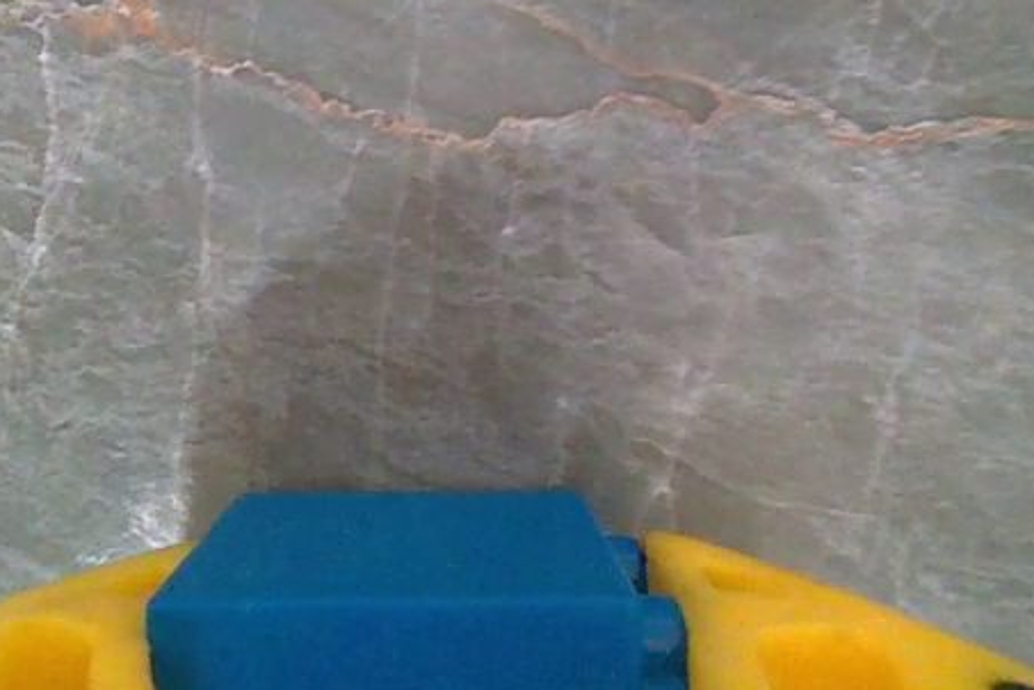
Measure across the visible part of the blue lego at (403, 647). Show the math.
Real size: about 4.5 cm
Endpoints: (151, 647), (683, 647)
Apparent size = 683 - 151 = 532 px
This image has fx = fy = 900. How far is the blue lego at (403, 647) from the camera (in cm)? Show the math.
Depth = focal length * real size / apparent size = 900 * 4.5 / 532 = 7.6 cm
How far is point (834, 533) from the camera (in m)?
0.100
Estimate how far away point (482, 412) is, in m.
0.102
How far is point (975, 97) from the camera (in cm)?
10.0
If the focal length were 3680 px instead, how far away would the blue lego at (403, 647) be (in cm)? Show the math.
Depth = focal length * real size / apparent size = 3680 * 4.5 / 532 = 31.1 cm
